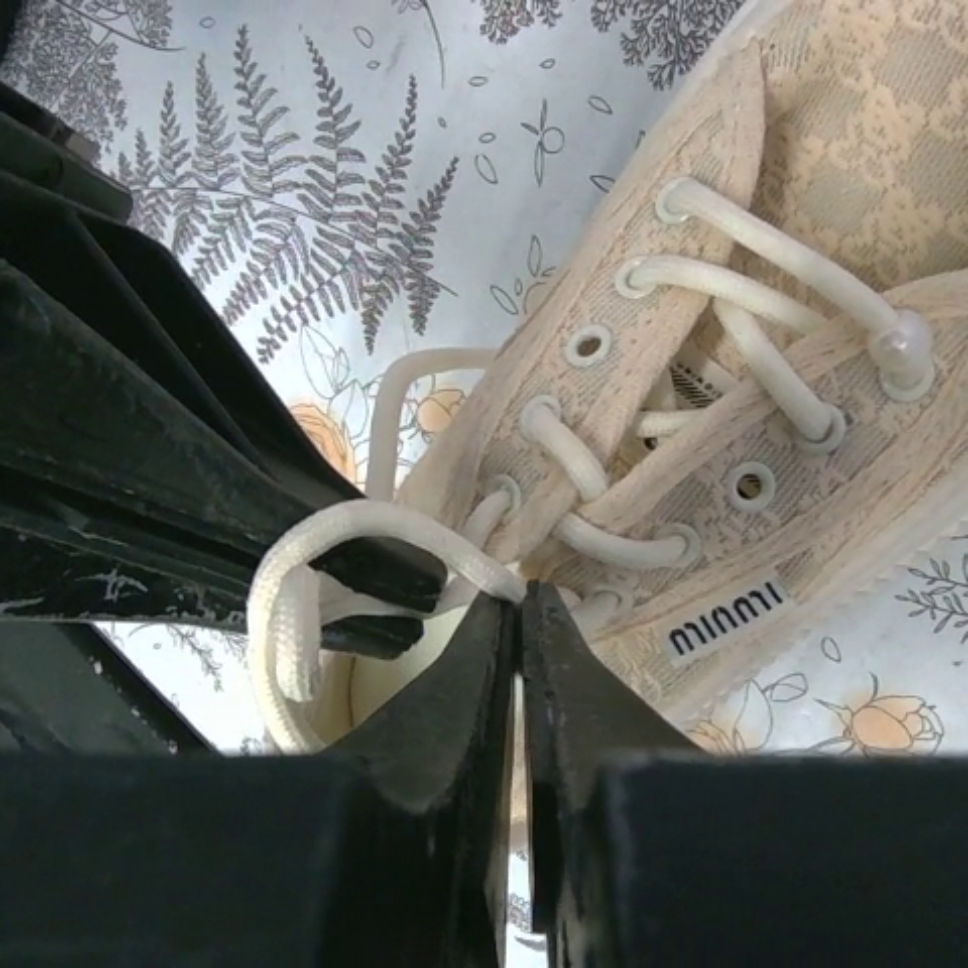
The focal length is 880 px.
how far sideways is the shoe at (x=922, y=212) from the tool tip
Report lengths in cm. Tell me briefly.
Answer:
The off-center distance of the shoe at (x=922, y=212) from the gripper centerline is 7 cm right.
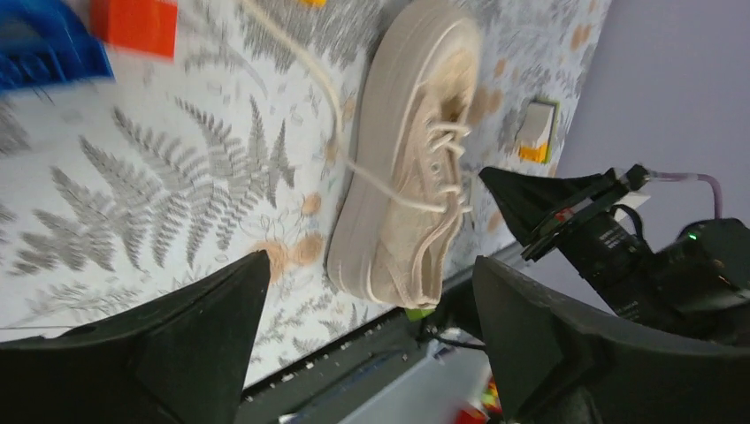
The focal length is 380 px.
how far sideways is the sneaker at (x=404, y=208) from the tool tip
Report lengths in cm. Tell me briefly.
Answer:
The off-center distance of the sneaker at (x=404, y=208) from the gripper centerline is 2 cm right.
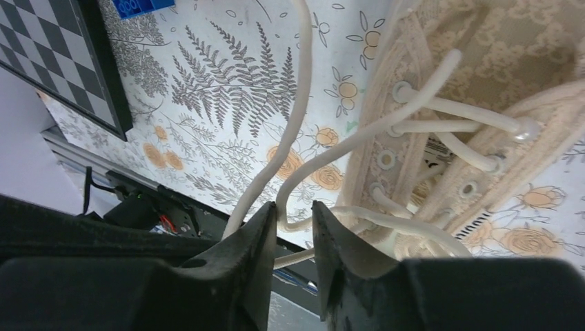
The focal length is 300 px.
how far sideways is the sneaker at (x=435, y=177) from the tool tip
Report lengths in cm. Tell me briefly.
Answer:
The off-center distance of the sneaker at (x=435, y=177) from the gripper centerline is 6 cm right.
